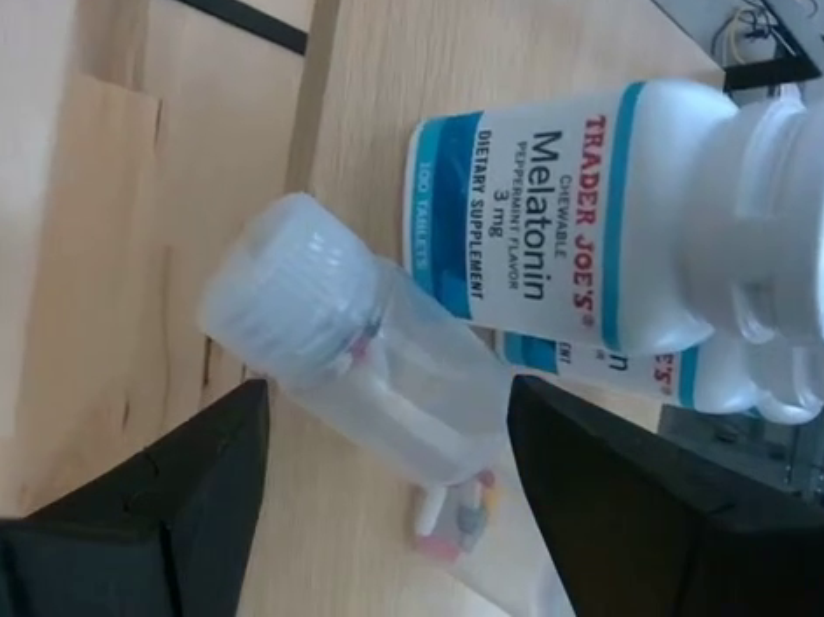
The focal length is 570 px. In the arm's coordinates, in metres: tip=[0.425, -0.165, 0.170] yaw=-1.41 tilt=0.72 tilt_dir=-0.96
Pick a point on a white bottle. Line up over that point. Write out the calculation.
White bottle: pixel (634, 217)
Where the gripper would land: (113, 325)
Error right in the picture ≈ 0.023 m
Error up in the picture ≈ 0.035 m
Picture right, in the arm's axes = (cos(yaw), sin(yaw)) = (cos(-1.41), sin(-1.41)) = (0.160, -0.987)
Picture up, in the arm's axes = (-sin(yaw), cos(yaw)) = (0.987, 0.160)
Move = error right * picture right + error up * picture up = 0.023 * (0.160, -0.987) + 0.035 * (0.987, 0.160) = (0.038, -0.017) m
New position = tip + move = (0.425, -0.165) + (0.038, -0.017) = (0.463, -0.182) m
Distance to move = sqrt(0.038^2 + (-0.017)^2) = 0.042 m
Lined up before moving (within 0.02 m)? 0.042 >= 0.02, so no
